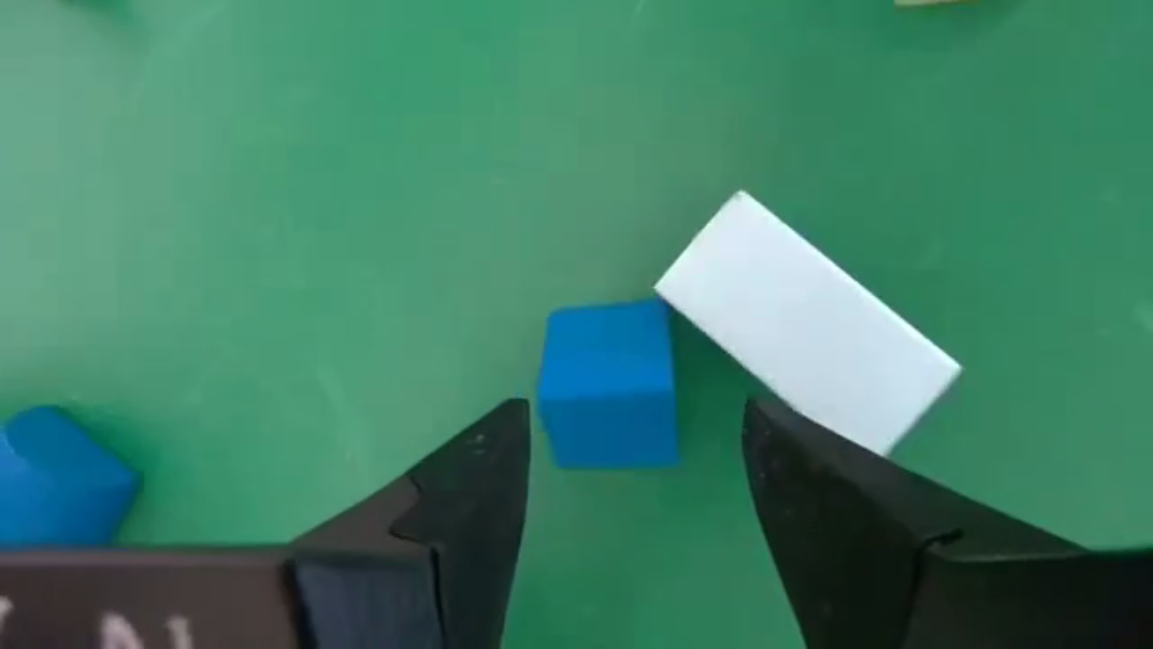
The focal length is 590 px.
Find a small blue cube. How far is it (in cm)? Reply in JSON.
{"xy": [611, 383], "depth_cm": 11.8}
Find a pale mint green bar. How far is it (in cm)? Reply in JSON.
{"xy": [806, 348], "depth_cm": 12.8}
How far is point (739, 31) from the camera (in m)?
0.144
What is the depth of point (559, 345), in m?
0.133
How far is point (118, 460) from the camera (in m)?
0.168
